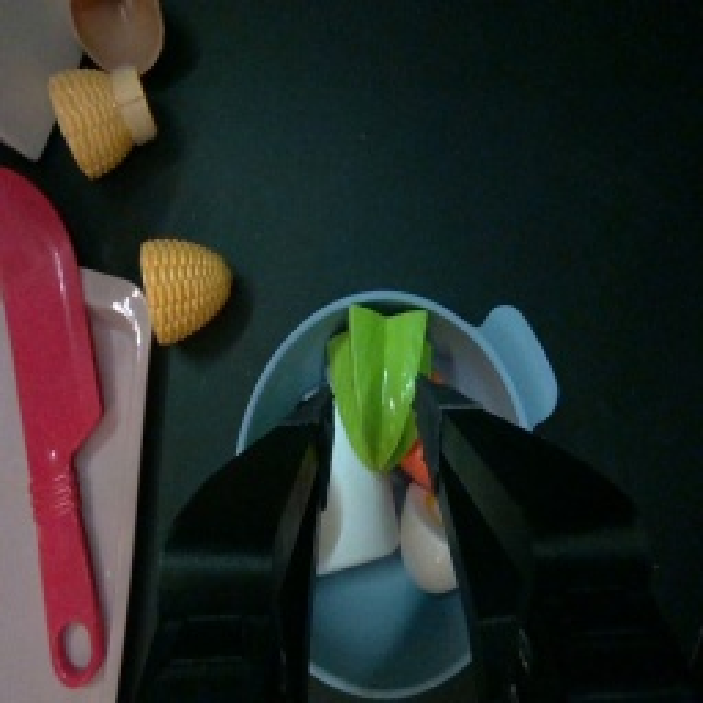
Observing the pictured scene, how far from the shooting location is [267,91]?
26.9cm

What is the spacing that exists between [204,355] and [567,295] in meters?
0.216

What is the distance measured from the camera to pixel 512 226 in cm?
25.9

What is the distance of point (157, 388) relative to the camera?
9.92 inches

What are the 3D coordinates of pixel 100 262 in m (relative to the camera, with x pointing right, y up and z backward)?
(-0.155, 0.040, -0.261)

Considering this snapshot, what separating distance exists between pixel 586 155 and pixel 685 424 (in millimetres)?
133

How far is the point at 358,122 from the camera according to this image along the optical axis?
266 millimetres

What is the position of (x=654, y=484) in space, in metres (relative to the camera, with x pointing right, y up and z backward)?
(0.173, -0.058, -0.245)

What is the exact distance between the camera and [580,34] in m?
0.271

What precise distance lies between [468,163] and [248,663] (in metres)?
0.247

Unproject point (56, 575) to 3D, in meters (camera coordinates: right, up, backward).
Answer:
(-0.165, -0.094, -0.237)

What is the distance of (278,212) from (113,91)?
0.106m

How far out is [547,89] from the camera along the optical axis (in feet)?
0.876

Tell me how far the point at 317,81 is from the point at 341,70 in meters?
0.016

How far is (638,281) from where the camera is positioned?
10.05 inches

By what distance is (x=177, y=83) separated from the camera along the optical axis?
27.1 cm

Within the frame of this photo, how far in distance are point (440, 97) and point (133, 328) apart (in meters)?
0.213

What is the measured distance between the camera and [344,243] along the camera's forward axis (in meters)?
0.259
